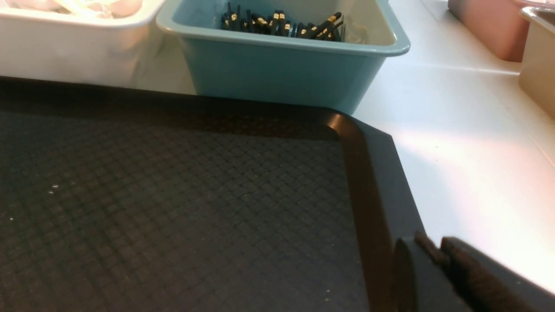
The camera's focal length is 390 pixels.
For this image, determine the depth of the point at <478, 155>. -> 40cm.
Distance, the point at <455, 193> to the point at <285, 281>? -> 18cm.
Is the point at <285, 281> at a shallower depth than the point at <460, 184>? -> Yes.
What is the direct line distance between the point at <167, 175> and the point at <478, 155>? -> 30cm.
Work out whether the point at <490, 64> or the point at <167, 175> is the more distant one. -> The point at <490, 64>.
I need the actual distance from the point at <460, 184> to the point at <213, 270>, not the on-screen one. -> 24cm.
